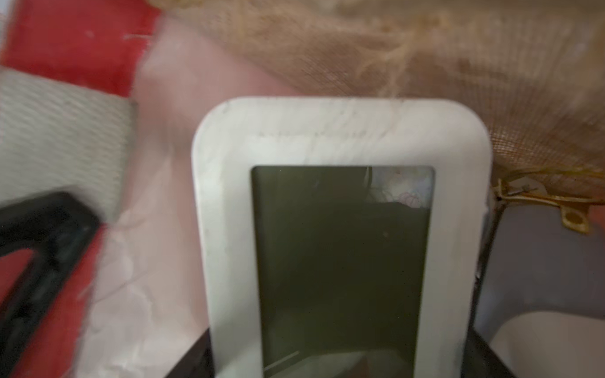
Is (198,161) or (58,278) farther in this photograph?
(58,278)

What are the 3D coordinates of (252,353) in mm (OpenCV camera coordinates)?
(-12, 37, 77)

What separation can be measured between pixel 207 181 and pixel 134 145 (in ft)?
0.183

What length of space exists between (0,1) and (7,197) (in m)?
0.455

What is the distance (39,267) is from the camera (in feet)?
0.267

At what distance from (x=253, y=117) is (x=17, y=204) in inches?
2.71

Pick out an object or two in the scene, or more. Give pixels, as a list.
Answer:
- white rectangular alarm clock (343, 265)

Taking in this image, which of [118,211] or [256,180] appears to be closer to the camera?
[256,180]

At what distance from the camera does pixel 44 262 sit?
0.082 metres

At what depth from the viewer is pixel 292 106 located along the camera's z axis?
60 millimetres

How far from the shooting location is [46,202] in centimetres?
8.7

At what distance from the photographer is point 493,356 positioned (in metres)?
0.077

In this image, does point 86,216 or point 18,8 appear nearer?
point 18,8

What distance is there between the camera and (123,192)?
11.1 cm

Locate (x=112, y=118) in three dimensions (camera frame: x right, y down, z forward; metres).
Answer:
(-0.058, -0.021, 0.099)

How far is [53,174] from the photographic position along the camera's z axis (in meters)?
0.094

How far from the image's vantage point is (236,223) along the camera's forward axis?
68 millimetres
